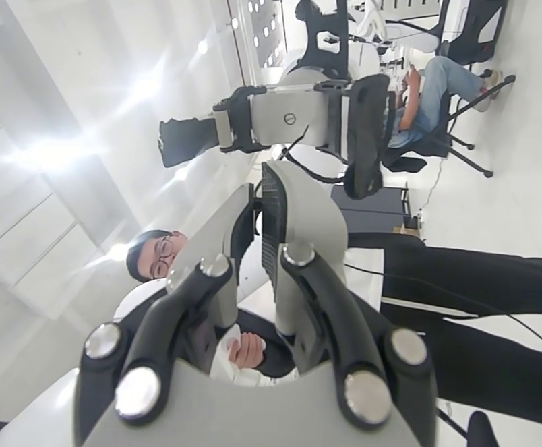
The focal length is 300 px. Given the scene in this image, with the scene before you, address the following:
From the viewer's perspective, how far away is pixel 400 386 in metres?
0.069

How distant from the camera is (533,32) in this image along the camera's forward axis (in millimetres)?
1699

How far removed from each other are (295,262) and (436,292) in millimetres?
803

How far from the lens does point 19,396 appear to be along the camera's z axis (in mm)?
3068

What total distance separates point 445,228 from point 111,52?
4.316 meters

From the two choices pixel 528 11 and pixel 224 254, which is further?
pixel 528 11

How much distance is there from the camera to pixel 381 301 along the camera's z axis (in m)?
0.773

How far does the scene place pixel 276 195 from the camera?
0.111m

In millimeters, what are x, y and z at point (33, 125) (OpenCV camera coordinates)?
(-2418, -1001, 2813)

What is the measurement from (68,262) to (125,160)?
1.357m

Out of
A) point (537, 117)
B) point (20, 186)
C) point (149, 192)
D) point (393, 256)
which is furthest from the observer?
point (149, 192)

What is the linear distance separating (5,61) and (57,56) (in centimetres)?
45.1

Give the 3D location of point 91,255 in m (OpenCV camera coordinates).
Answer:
(-2.050, 0.343, 3.391)

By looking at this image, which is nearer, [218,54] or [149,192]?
[149,192]

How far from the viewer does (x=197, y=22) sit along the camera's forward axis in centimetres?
430.8

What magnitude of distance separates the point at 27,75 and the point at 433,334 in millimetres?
3814

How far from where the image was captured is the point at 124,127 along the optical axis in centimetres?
361.0

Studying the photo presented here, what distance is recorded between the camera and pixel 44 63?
2.715m

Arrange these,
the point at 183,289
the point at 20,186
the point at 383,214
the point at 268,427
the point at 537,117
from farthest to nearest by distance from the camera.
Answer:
the point at 383,214, the point at 20,186, the point at 537,117, the point at 183,289, the point at 268,427

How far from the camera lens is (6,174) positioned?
2.561m

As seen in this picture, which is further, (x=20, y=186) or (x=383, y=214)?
(x=383, y=214)

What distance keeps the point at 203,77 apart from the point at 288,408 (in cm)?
535.0

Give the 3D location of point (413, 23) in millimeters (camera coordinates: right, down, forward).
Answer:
(1227, -1733, 2419)
